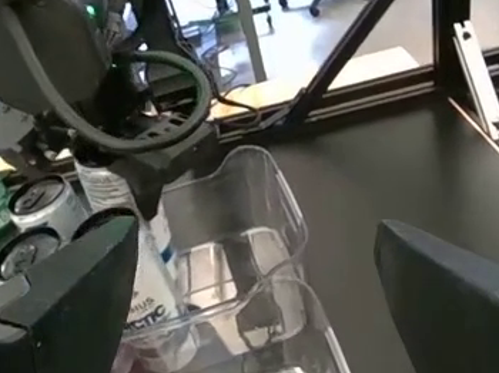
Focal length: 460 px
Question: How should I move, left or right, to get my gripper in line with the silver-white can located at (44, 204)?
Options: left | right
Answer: left

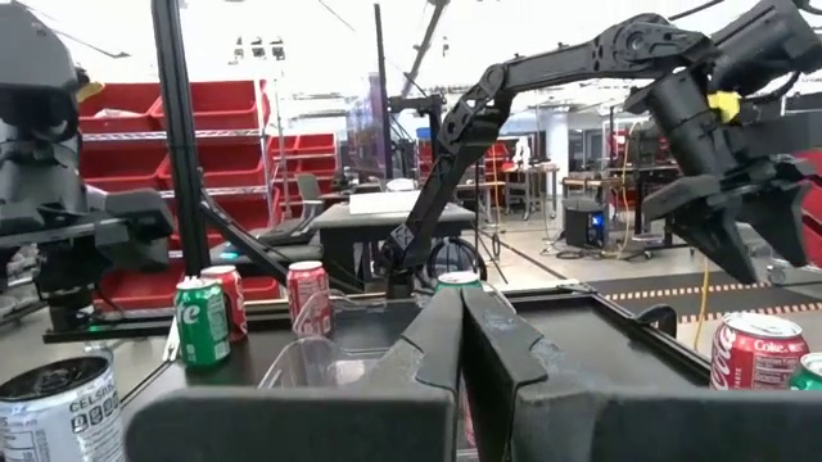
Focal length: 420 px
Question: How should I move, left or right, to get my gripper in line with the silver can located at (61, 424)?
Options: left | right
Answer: left

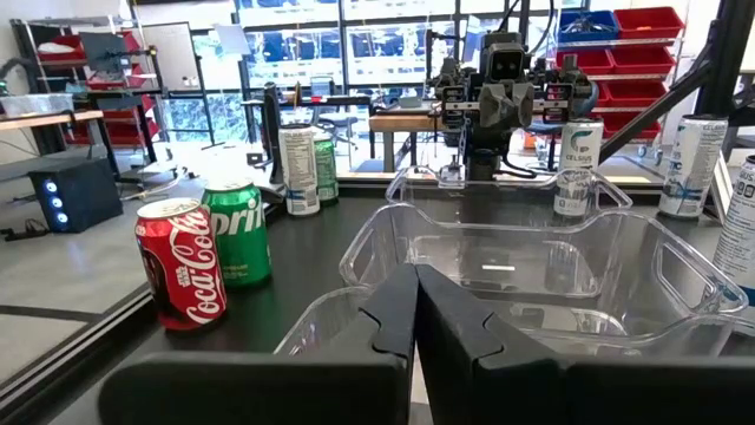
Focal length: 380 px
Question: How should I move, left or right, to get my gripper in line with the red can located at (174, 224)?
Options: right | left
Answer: left

